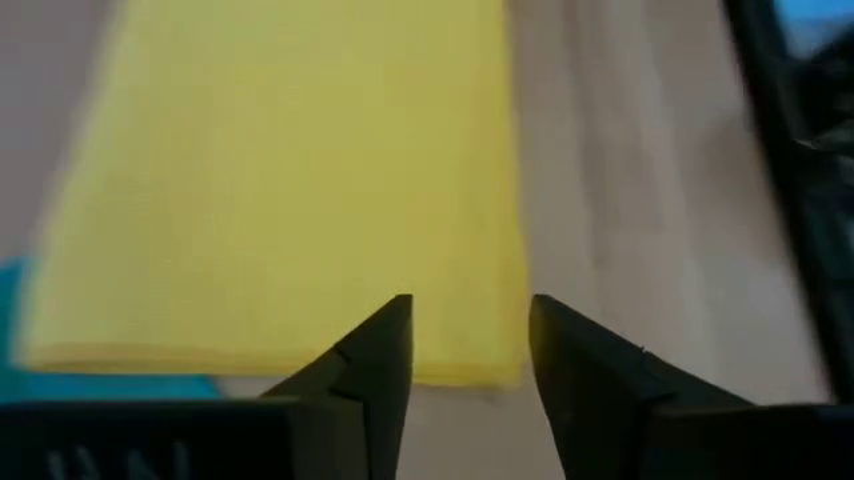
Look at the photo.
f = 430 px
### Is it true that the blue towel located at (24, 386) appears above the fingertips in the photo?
No.

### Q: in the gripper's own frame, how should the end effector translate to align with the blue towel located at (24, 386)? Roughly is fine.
Left by 0.16 meters, down by 0.05 meters.

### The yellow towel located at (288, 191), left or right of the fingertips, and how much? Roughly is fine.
Left by 0.07 meters.

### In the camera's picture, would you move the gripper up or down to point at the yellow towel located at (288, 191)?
Up.

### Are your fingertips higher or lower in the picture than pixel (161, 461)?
Higher.

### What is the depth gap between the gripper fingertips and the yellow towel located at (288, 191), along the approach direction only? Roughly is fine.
~0.09 meters.

